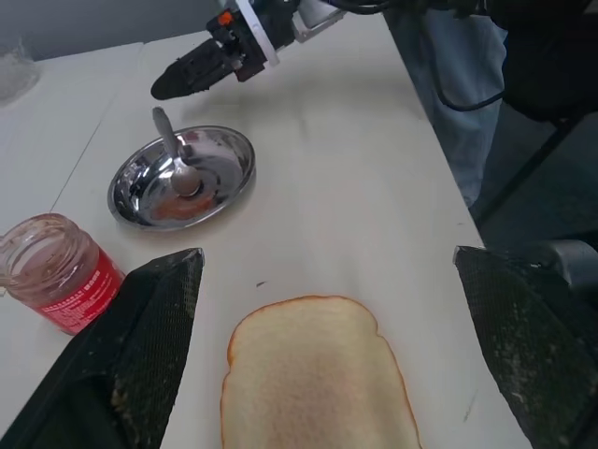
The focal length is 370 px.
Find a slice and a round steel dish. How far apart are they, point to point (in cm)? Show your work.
Slice: pixel (314, 381), depth ≈ 20.7 cm
Round steel dish: pixel (144, 201), depth ≈ 34.6 cm
Gap in the image plane ≈ 19.1 cm
Depth gap = 34.6 - 20.7 = 13.9 cm
Straight-line distance = √(gap in the image plane² + depth gap²) = √(19.1² + 13.9²) = 23.6 cm
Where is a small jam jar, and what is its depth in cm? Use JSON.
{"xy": [54, 268], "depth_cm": 21.6}
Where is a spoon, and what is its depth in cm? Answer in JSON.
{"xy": [185, 180], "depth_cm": 35.3}
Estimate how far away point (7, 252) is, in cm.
22.0
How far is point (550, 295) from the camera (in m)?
0.07
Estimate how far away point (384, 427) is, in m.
0.19
